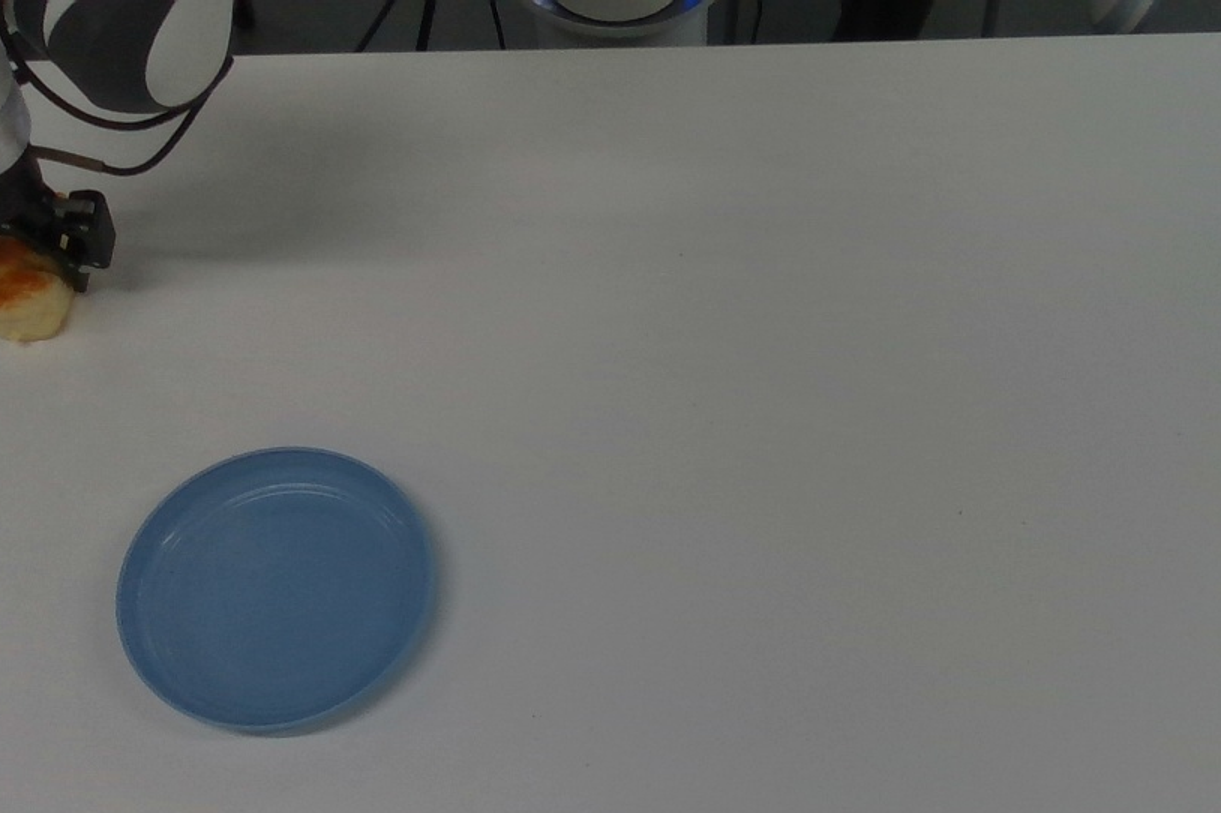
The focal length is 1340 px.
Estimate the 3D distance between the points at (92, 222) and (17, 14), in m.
0.184
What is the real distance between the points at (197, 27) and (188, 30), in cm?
0.6
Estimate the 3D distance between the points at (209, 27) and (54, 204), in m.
0.228
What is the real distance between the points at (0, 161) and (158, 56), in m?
0.152
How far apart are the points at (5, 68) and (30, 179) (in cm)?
9.4
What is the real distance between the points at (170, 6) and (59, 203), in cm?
23.5
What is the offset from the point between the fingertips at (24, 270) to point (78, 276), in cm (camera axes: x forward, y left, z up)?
-1.4, -4.6, -0.7
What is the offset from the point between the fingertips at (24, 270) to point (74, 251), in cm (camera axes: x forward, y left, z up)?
-3.8, -5.4, 0.6
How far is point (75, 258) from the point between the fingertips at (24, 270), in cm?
6.9
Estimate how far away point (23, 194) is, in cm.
85.0
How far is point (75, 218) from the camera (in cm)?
89.6
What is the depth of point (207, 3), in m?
0.729
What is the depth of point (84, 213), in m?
0.889
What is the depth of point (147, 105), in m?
0.748
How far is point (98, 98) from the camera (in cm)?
73.7
